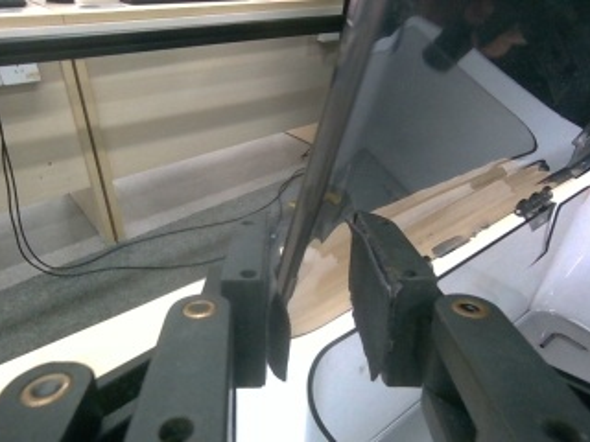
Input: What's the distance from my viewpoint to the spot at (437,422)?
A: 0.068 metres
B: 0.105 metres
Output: A
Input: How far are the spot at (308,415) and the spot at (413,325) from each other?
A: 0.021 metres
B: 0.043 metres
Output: B
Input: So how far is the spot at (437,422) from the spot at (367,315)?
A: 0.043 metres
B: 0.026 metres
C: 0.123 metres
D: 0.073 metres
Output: B
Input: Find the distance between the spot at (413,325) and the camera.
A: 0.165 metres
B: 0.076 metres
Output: B
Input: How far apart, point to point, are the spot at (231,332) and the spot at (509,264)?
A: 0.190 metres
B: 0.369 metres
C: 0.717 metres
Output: A
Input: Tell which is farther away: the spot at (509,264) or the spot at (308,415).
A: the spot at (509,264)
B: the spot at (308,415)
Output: A
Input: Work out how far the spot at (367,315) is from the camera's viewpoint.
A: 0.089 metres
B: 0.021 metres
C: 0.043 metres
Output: A
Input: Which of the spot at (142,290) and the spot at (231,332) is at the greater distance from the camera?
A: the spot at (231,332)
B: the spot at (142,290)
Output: B
